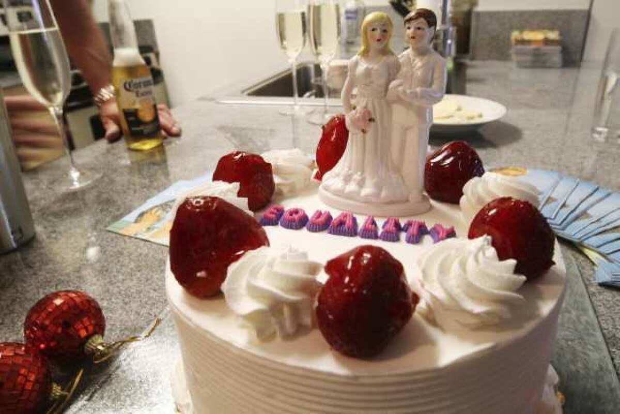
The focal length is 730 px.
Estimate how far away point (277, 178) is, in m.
0.43
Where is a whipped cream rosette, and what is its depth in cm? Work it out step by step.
Location: (467, 284)
Opposite edges: (411, 280), (521, 296)
Span in pixels = √((521 − 411)² + (296 − 280)²) = 111 px
Physical span ≈ 4.8 cm
Depth = focal length × physical span / span in pixels = 730 × 4.8 / 111 = 31.6 cm
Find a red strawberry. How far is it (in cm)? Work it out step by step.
Location: (363, 302)
Opposite edges: (348, 355), (379, 247)
Span in pixels = √((379 − 348)² + (355 − 247)²) = 112 px
Physical span ≈ 4.5 cm
Depth = focal length × physical span / span in pixels = 730 × 4.5 / 112 = 29.3 cm
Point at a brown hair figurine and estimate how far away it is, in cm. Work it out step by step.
Location: (416, 102)
Opposite edges: (418, 211), (422, 9)
Span in pixels = √((422 − 418)² + (211 − 9)²) = 202 px
Physical span ≈ 10.1 cm
Depth = focal length × physical span / span in pixels = 730 × 10.1 / 202 = 36.5 cm
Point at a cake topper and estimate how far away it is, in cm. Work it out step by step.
Location: (376, 119)
Opposite edges: (371, 214), (419, 9)
Span in pixels = √((419 − 371)² + (214 − 9)²) = 211 px
Physical span ≈ 11.1 cm
Depth = focal length × physical span / span in pixels = 730 × 11.1 / 211 = 38.4 cm
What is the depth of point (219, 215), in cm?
33.6
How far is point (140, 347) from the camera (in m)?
0.41
